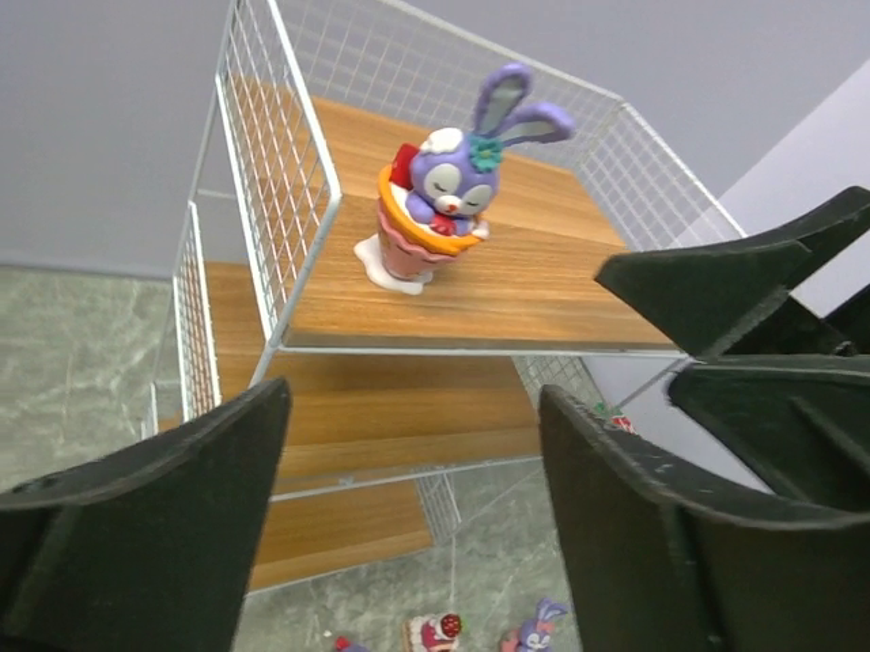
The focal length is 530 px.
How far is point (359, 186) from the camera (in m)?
0.29
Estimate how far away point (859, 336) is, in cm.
21.7
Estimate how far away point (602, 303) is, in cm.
33.8
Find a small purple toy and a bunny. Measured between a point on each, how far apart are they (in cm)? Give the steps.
Small purple toy: at (548, 610), depth ≈ 58.3 cm
Bunny: at (454, 169), depth ≈ 20.2 cm
Difference in the image plane ≈ 39.0 cm
Depth difference = 58.3 - 20.2 = 38.1 cm
Straight-line distance = sqrt(difference in the image plane^2 + depth difference^2) = sqrt(39.0^2 + 38.1^2) = 54.5 cm
